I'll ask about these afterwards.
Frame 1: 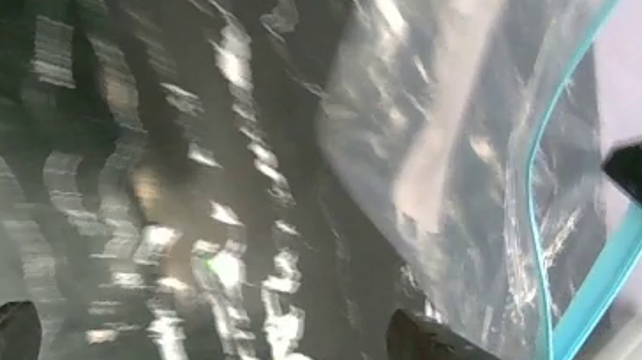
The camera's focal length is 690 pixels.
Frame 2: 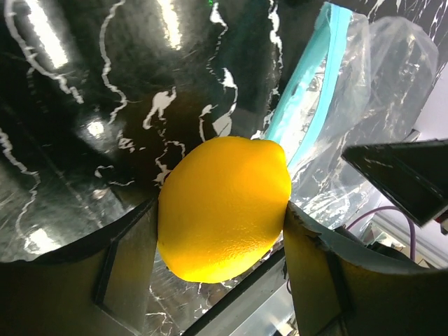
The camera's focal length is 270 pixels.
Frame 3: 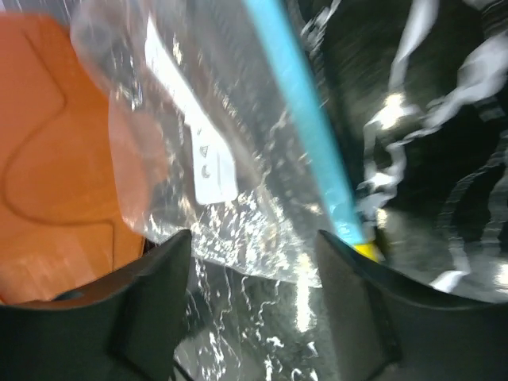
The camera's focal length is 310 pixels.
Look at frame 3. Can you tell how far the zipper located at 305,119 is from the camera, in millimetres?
152 millimetres
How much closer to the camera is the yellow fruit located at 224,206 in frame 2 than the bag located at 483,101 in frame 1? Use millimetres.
374 millimetres
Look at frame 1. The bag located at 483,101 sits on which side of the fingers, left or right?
right
